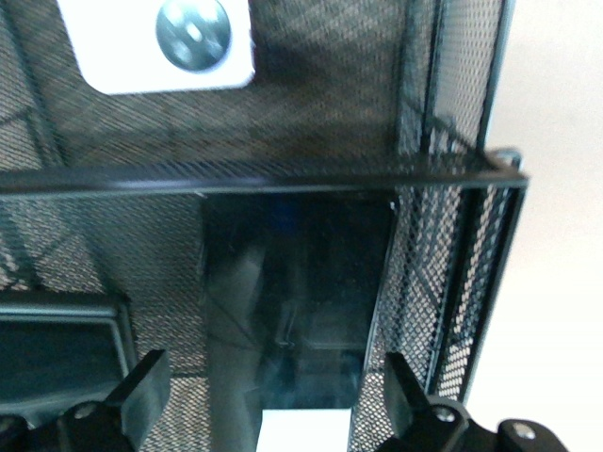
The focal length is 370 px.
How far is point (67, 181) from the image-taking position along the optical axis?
108mm

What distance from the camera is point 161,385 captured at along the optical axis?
0.464 ft

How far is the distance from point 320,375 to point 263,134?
0.16 metres

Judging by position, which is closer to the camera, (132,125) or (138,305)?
(132,125)

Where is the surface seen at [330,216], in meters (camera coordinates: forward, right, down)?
(0.141, 0.010, -0.004)

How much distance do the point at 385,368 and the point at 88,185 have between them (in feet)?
0.40

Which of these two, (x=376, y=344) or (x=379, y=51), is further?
(x=376, y=344)

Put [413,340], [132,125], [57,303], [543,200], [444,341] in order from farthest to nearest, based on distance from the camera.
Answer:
[543,200]
[132,125]
[413,340]
[444,341]
[57,303]

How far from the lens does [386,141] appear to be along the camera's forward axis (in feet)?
0.83

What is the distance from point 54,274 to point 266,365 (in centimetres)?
17.7

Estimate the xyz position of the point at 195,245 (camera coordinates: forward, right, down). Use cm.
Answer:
(29.1, -8.6, 1.4)

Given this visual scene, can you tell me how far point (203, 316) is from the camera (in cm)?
16.6

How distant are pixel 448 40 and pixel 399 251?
5.33 inches

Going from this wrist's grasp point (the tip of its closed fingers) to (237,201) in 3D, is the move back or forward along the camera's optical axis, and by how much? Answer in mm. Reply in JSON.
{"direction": "back", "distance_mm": 31}

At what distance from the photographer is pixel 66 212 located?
26.5 centimetres

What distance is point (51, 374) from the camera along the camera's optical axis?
160mm

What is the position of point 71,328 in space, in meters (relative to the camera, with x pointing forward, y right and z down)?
(0.149, -0.096, 0.042)

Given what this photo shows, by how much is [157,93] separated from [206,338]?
0.16 m

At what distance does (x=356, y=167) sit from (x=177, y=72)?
0.10 m

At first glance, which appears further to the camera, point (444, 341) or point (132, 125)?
point (132, 125)

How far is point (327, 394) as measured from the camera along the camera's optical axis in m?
0.19

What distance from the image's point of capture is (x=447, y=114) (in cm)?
15.9

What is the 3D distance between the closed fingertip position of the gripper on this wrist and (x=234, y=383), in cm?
4.0

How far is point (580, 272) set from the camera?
311 millimetres

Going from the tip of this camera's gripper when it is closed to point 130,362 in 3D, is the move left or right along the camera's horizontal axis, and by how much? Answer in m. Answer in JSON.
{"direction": "left", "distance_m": 0.068}

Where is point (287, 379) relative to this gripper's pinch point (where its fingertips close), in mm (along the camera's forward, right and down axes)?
(20, 3, 17)

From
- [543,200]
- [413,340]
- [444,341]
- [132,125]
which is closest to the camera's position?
[444,341]
